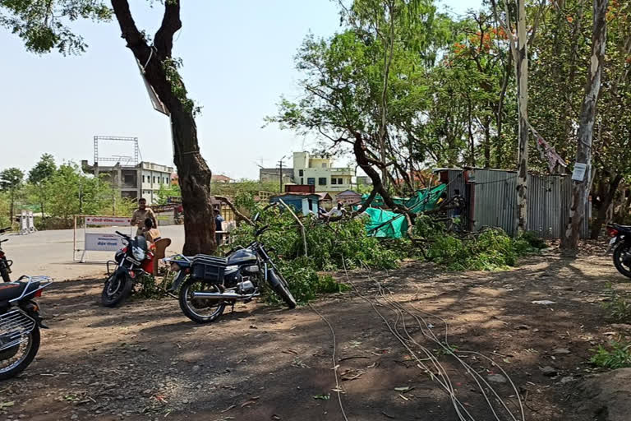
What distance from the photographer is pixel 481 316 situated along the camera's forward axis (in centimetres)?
643

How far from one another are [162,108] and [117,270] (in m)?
4.18

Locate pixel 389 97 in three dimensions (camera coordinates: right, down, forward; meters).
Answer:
(3.71, -5.64, 25.80)

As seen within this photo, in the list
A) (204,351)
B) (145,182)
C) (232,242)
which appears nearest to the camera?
(204,351)

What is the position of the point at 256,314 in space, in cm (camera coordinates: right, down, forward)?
(-82, 144, 718)

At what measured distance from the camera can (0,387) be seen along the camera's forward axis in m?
4.36

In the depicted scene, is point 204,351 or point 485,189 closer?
point 204,351

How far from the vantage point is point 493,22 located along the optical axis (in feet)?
76.3

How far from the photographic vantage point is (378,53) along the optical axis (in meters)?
25.6

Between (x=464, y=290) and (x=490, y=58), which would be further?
(x=490, y=58)

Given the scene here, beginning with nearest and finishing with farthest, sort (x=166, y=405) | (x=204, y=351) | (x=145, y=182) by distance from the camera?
(x=166, y=405)
(x=204, y=351)
(x=145, y=182)

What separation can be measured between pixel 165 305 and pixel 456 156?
852 inches

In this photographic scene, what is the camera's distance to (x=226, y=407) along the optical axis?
3961 millimetres

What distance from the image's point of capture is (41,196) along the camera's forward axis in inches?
1494

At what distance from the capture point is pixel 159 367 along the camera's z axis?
4891 millimetres

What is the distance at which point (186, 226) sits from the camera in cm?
1077

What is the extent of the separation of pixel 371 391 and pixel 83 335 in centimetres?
378

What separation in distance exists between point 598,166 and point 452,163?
9.85 meters

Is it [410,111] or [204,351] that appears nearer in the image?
[204,351]

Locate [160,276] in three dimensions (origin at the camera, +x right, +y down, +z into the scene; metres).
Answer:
(-3.01, 1.28, 10.03)

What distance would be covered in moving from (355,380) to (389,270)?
6783mm

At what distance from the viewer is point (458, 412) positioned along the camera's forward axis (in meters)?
3.69

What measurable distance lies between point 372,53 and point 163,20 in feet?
53.8
